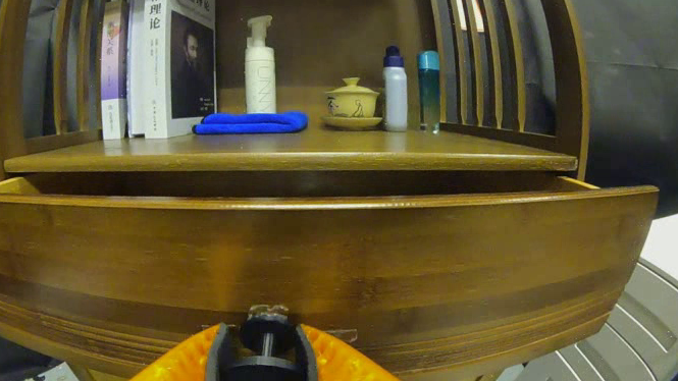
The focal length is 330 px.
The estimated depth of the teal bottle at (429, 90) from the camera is 475 millimetres.
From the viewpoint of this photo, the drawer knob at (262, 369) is 96 millimetres away.
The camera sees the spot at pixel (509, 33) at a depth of 317 millimetres.
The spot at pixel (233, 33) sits 499 millimetres from the camera.
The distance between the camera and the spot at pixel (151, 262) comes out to 119 millimetres.
